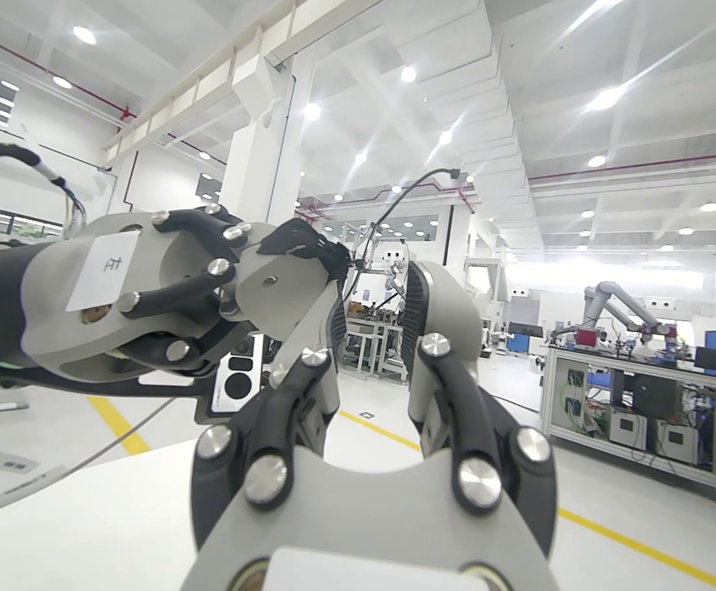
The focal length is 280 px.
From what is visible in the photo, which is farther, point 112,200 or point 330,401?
point 112,200

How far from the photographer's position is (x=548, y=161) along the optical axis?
449.1cm

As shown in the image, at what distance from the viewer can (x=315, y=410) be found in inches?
3.37

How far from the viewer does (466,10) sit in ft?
8.34

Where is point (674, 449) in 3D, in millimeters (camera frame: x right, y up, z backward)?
(2585, -1256, -2187)

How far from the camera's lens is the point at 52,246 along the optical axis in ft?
0.44

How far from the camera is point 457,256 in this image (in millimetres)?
6369

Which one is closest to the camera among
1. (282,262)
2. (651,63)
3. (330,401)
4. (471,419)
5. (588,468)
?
(471,419)

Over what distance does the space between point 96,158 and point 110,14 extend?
317.6 centimetres

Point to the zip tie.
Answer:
(453, 173)

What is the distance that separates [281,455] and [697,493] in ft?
11.95

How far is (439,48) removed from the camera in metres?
2.94

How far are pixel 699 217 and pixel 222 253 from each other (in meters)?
7.60

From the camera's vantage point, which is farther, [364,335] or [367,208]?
[367,208]

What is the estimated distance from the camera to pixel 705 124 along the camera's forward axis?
318.9 cm

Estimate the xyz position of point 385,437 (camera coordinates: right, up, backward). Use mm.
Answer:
(238, -1163, -2354)

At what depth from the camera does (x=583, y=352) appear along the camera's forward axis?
2.74 meters

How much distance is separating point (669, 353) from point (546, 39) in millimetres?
3584
